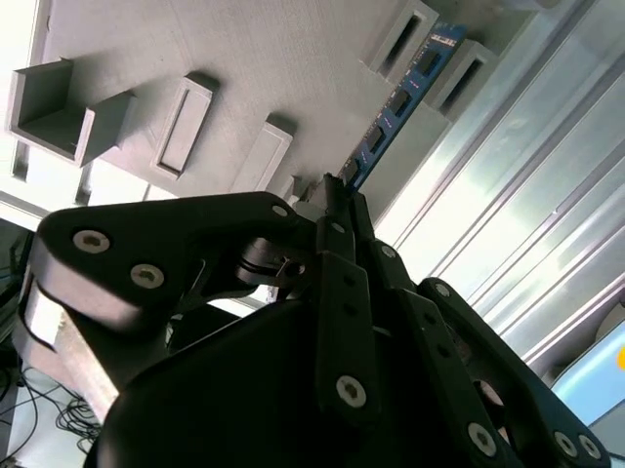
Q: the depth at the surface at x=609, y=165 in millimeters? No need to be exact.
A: 233
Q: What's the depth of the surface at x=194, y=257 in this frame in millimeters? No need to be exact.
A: 90
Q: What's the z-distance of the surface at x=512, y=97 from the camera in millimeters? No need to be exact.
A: 214
